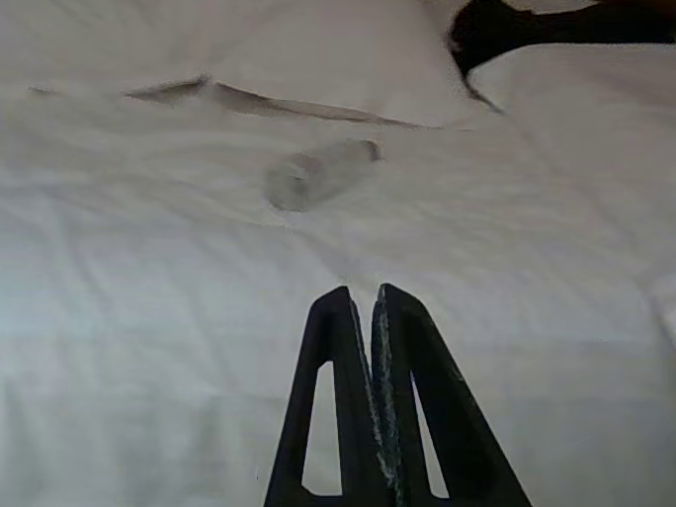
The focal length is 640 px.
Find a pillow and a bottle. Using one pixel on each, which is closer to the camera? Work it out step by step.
Pillow: at (2, 36), depth ≈ 105.6 cm
Bottle: at (314, 174), depth ≈ 73.0 cm
Comparison: 73.0 < 105.6
Answer: bottle
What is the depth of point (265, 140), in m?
0.918
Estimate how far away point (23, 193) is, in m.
0.743
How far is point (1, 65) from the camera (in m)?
1.057
